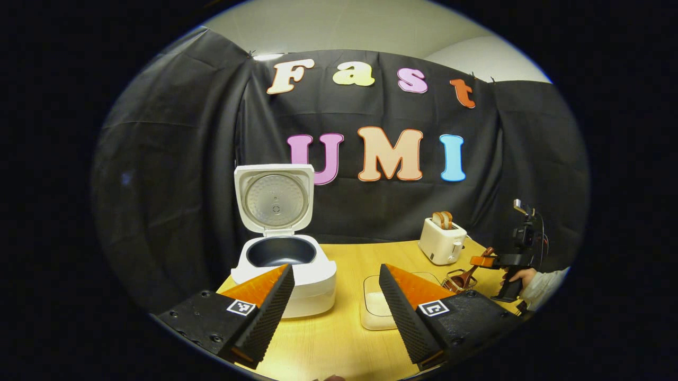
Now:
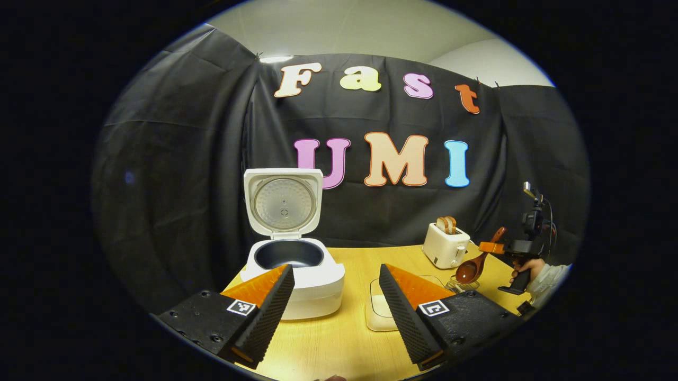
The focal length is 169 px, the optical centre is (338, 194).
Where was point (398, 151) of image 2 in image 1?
[392, 146]
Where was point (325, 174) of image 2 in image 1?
[318, 170]
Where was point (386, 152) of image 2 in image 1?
[380, 147]
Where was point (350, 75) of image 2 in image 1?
[343, 71]
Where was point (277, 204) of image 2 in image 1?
[269, 201]
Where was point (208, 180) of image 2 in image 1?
[202, 178]
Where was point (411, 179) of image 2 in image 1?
[406, 173]
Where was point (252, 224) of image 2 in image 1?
[244, 221]
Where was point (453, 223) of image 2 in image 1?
[449, 218]
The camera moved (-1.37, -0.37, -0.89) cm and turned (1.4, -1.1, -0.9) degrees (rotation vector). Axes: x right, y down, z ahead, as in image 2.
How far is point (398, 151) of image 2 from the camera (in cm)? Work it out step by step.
In image 1: (392, 146)
Lens distortion: too large to triangulate
Depth ≈ 75.5 cm
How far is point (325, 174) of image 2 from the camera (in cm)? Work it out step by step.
In image 1: (318, 170)
Lens distortion: small
With the camera's turn undone = (318, 170) rotated by (-1.4, 1.1, 0.9) degrees = (322, 174)
Shift in x = 322 - 325 = -3 px, too small to triangulate
Depth ≈ 84.2 cm
